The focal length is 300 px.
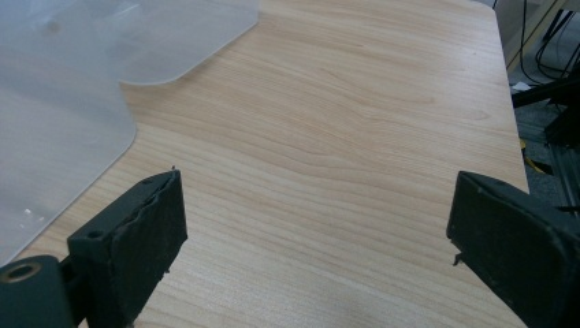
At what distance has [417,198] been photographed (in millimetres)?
179

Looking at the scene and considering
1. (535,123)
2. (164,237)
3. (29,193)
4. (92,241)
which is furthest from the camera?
(535,123)

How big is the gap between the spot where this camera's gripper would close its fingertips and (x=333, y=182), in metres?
0.073

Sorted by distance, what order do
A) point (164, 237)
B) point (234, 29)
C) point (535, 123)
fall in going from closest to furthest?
point (164, 237), point (234, 29), point (535, 123)

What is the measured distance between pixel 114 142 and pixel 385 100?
198mm

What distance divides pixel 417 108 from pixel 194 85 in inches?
6.97

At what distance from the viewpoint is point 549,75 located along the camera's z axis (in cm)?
126.4

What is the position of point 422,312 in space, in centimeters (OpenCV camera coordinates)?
(6.2, 6.9, 13.8)

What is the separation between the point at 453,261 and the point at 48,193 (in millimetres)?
221

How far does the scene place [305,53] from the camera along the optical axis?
0.274 metres

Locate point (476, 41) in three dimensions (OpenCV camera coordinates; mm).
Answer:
(196, -128, 308)

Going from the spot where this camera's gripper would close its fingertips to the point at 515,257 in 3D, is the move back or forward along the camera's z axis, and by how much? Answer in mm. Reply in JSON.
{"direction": "back", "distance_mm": 43}

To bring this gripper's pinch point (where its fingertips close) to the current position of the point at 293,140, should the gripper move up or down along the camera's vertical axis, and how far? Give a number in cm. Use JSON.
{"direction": "up", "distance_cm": 2.3}

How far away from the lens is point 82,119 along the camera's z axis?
0.538 ft

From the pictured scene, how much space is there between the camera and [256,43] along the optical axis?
0.282 meters

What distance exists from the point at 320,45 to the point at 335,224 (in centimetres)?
19.1

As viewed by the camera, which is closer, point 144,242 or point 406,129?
point 144,242

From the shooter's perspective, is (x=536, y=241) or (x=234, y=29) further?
(x=234, y=29)

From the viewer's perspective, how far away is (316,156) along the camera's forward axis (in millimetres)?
195

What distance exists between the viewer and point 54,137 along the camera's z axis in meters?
0.157

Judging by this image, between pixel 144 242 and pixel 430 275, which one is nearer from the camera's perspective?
pixel 144 242

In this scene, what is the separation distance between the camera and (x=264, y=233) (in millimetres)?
159

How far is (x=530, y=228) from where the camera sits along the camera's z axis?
2.57 inches

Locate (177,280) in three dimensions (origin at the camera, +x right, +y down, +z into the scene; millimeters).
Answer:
(-53, 55, 140)

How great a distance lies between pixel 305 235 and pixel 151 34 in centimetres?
21.8

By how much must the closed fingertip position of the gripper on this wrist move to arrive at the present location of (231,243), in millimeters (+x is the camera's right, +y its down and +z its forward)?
(-39, 35, 41)
